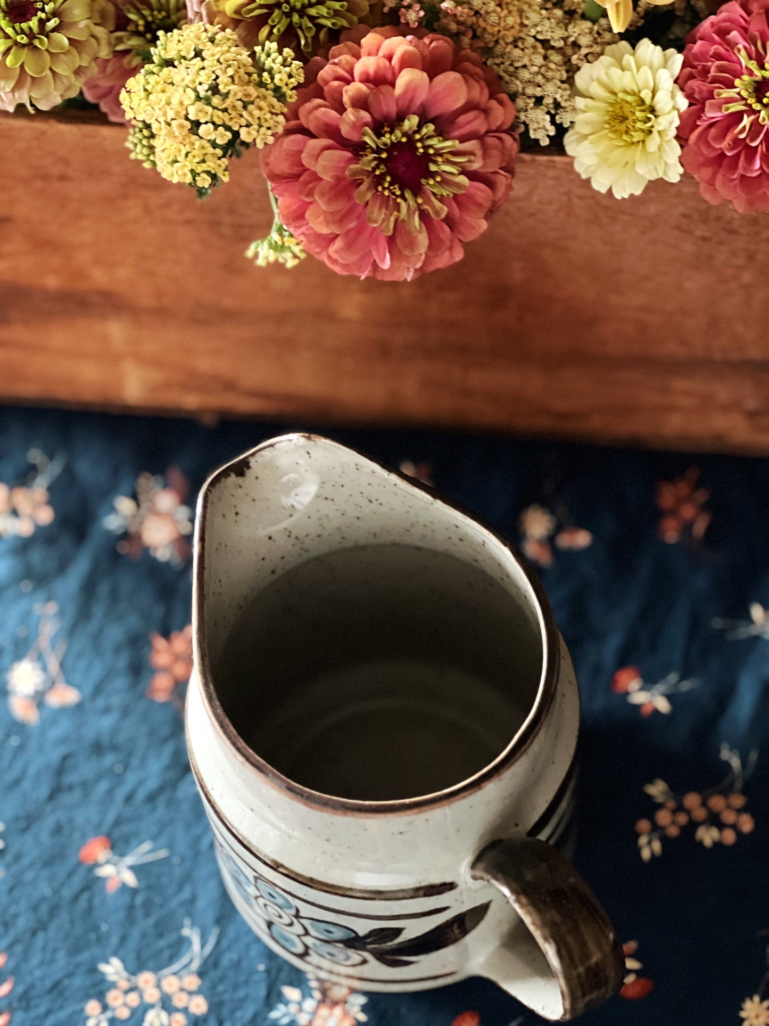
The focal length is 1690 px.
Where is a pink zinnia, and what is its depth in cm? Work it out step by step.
Location: (393, 155)
Opposite edges: (315, 255), (469, 52)
Apparent span = √((469 - 315)² + (255 - 52)²) = 255 px
True span ≈ 8.1 cm
Distance = focal length × true span / apparent span = 1690 × 8.1 / 255 = 53.7 cm
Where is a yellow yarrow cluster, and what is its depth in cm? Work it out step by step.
Location: (206, 103)
Opposite edges: (130, 148), (290, 51)
Apparent span = √((290 - 130)² + (148 - 51)²) = 187 px
True span ≈ 5.9 cm
Distance = focal length × true span / apparent span = 1690 × 5.9 / 187 = 53.3 cm
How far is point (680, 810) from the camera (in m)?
0.636
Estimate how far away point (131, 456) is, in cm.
74.5
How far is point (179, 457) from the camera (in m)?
0.744
